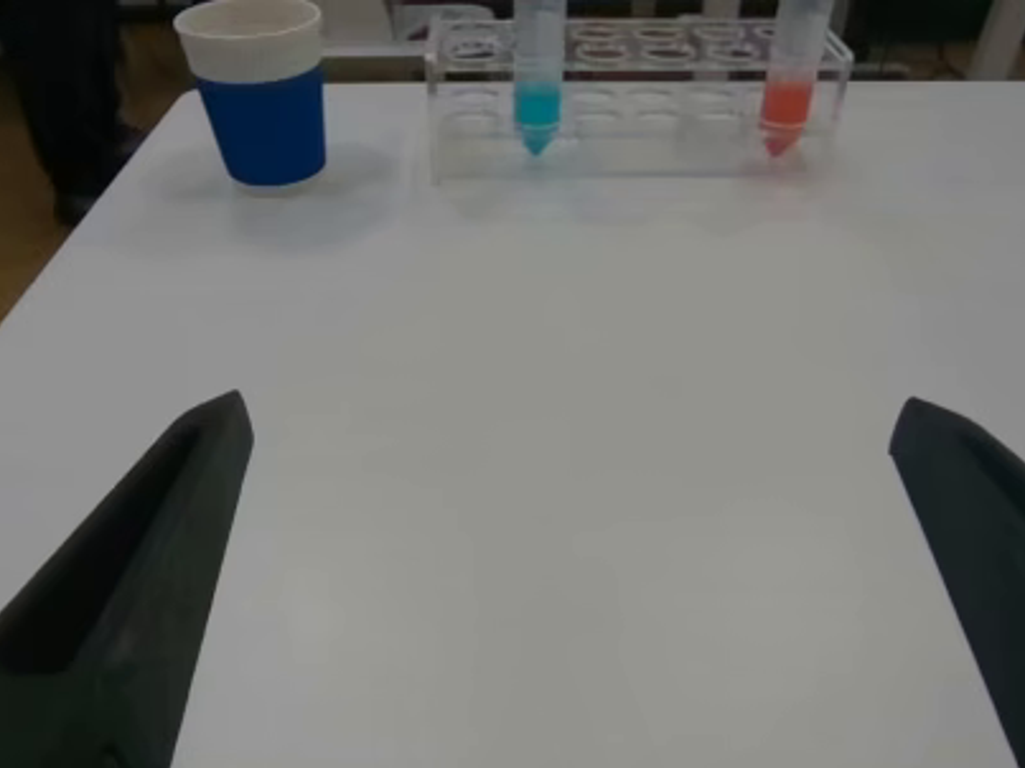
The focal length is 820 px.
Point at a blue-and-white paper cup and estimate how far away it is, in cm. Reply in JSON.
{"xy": [253, 39], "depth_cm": 41.2}
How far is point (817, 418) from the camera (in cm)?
33.8
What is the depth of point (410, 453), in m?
0.322
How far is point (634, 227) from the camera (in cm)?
45.3
